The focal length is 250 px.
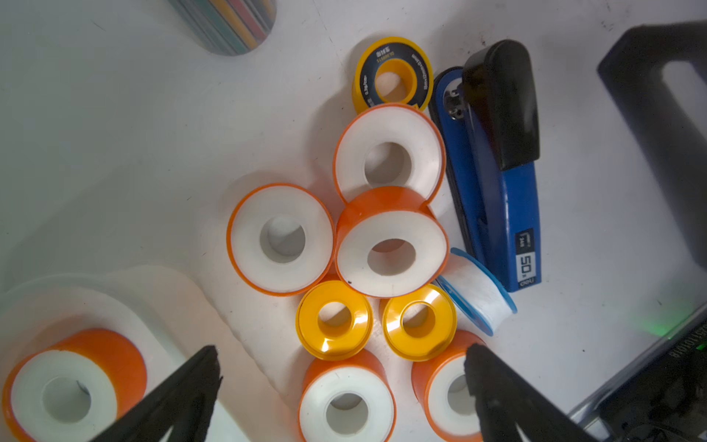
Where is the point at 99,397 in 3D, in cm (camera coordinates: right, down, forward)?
(-16.4, 11.0, 16.1)

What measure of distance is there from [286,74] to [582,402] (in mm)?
357

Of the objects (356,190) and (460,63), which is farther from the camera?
(460,63)

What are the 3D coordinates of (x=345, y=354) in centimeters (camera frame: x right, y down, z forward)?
(-0.3, 9.5, 18.4)

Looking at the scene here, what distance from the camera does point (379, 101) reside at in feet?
0.561

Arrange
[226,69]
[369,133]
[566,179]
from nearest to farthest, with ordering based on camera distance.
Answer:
1. [369,133]
2. [226,69]
3. [566,179]

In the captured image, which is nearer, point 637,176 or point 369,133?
point 369,133

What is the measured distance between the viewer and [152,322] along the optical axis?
0.408ft

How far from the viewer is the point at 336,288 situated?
7.08 inches

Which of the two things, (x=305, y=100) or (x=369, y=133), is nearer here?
(x=369, y=133)

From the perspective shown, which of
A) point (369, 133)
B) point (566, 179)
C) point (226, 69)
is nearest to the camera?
point (369, 133)

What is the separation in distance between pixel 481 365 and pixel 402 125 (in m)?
0.122

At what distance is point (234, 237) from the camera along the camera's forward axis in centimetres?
16.4

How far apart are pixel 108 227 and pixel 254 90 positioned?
0.469ft

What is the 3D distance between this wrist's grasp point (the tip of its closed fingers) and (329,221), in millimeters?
89

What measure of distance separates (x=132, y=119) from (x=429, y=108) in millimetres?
218

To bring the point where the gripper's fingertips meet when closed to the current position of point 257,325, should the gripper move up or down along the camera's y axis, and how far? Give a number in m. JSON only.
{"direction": "down", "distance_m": 0.029}

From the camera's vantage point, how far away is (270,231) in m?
0.189

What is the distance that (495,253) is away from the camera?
17.6cm

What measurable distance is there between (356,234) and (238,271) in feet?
0.275

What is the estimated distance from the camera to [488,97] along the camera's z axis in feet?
0.452

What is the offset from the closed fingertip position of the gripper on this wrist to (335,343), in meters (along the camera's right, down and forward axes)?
(-0.011, 0.037, 0.088)

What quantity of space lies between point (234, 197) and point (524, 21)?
0.837 ft

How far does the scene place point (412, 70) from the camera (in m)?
0.170

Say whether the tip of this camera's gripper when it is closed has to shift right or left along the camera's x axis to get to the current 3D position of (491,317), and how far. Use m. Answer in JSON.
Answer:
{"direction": "right", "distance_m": 0.087}

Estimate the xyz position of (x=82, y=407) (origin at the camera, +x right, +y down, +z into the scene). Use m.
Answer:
(-0.185, 0.123, 0.171)

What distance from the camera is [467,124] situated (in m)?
0.175
